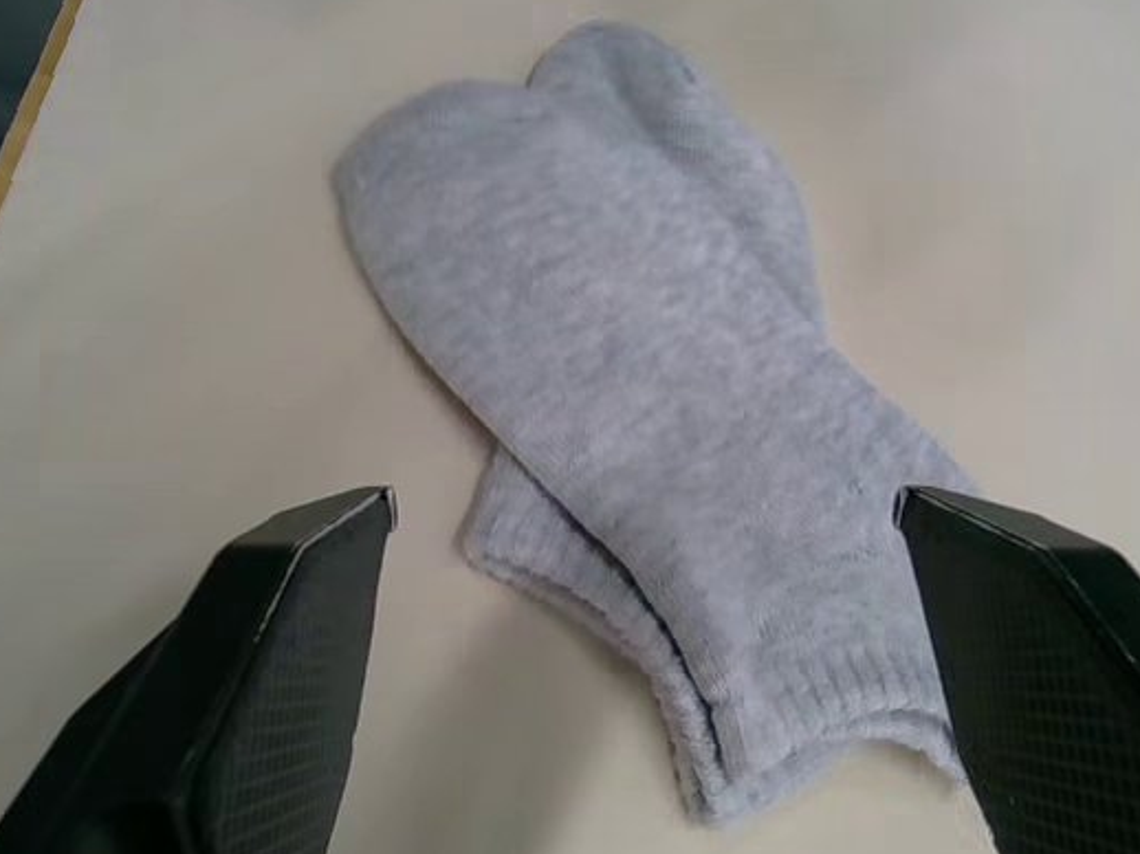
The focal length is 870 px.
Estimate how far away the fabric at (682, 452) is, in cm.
17.9
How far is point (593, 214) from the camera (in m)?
0.182
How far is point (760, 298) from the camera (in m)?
0.185
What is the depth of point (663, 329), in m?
0.173
